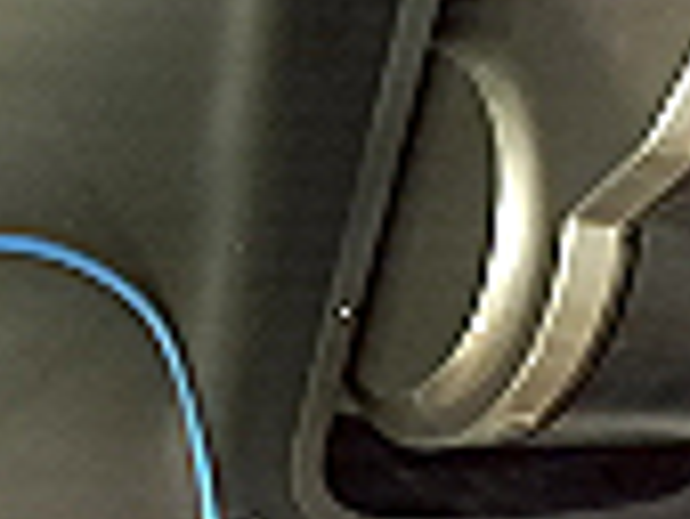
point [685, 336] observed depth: 19.1 centimeters
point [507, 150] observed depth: 18.6 centimeters
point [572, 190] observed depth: 17.7 centimeters
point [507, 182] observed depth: 18.4 centimeters
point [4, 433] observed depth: 20.5 centimeters
